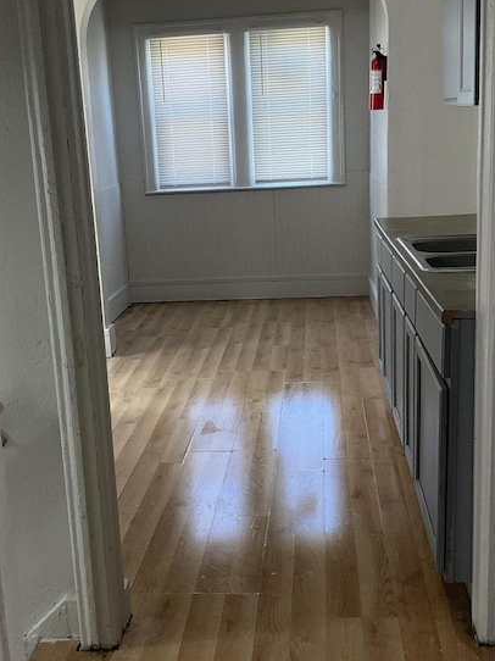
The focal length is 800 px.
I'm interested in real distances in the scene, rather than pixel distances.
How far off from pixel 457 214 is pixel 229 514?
7.72ft

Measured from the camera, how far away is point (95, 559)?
2.24 m

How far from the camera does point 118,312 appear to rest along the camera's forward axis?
259 inches

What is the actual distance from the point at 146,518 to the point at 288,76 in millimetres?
4444

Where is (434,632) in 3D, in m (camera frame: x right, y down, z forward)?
(0.54, 0.88, 2.34)

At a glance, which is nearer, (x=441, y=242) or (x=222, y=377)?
(x=441, y=242)

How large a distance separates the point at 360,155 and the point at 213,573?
15.0ft

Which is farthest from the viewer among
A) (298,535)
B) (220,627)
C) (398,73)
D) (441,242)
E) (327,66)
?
(327,66)

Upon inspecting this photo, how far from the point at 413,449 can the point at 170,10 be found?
474 cm

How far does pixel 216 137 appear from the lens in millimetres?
6675

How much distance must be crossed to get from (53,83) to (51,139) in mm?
137

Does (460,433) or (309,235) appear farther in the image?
(309,235)

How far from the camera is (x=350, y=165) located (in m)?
6.57

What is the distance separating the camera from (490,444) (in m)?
2.08

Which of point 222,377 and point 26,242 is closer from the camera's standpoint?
point 26,242

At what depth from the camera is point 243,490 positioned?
3322 mm

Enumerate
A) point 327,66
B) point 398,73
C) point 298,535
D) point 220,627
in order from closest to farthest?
1. point 220,627
2. point 298,535
3. point 398,73
4. point 327,66

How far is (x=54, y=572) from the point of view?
7.61 feet

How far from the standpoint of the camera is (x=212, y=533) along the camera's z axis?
2.98m

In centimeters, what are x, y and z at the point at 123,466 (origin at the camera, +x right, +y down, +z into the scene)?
(-56, 62, 362)

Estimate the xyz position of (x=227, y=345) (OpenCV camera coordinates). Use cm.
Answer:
(-14, 11, 556)

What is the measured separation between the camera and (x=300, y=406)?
168 inches

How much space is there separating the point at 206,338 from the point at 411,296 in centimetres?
295
